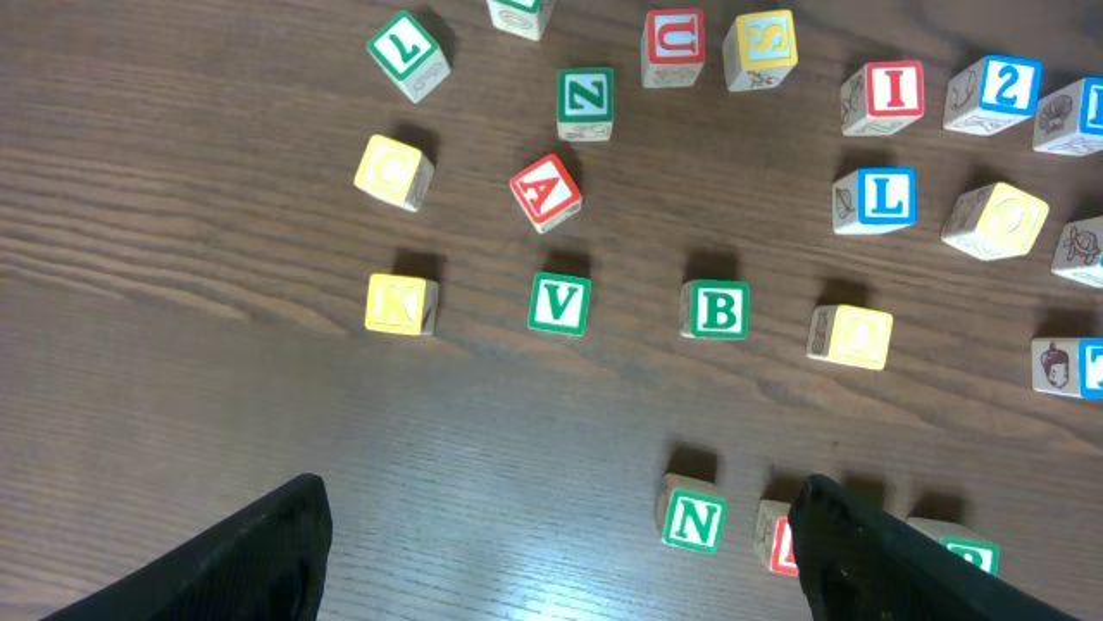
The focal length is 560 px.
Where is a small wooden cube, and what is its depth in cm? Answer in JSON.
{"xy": [883, 88], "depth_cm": 29.2}
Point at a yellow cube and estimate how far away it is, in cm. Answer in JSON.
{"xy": [852, 330], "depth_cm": 28.9}
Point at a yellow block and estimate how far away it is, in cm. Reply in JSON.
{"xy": [397, 292], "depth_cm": 29.6}
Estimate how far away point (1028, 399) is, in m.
0.31
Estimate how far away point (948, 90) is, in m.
0.32
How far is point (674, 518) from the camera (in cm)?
28.9
